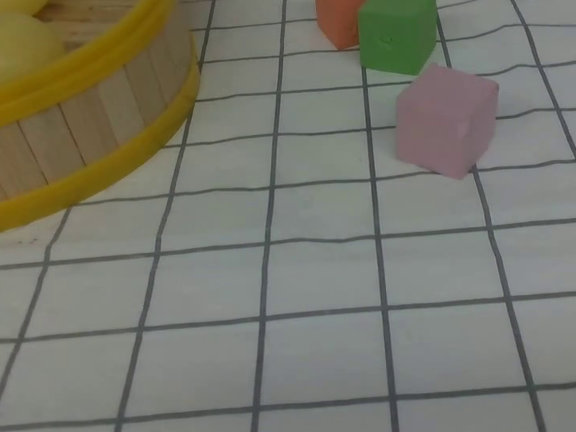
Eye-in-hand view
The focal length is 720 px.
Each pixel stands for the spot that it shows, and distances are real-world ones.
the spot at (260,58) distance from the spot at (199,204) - 4.8 in.
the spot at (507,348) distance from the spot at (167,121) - 8.0 in.
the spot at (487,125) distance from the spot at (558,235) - 2.5 in.
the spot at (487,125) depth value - 12.6 in.
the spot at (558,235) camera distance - 11.3 in.
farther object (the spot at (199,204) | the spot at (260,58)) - The spot at (260,58).
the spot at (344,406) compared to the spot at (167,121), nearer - The spot at (344,406).
